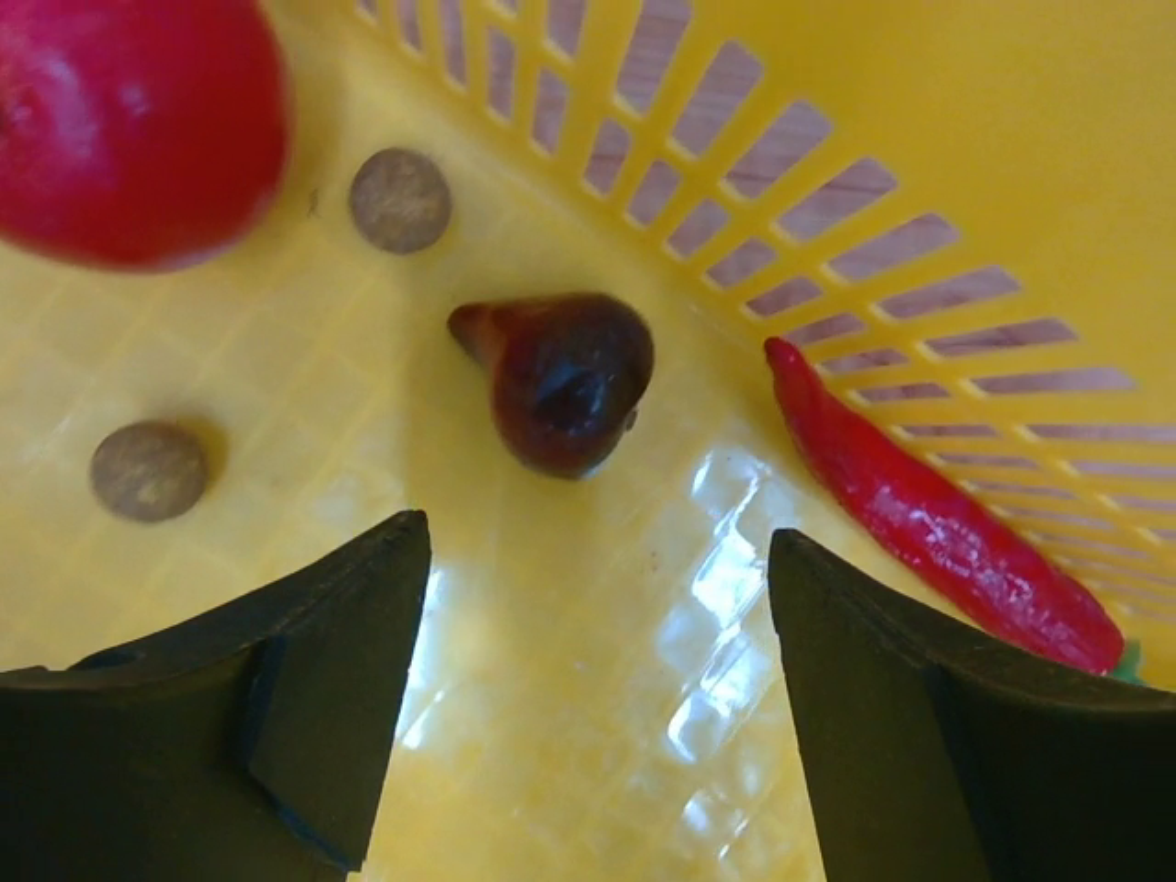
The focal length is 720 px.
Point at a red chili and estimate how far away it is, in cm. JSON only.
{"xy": [938, 524], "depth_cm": 21.3}
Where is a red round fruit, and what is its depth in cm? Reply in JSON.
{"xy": [129, 111], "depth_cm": 13.9}
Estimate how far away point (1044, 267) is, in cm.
11.7
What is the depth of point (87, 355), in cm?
20.3
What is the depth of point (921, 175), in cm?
11.7
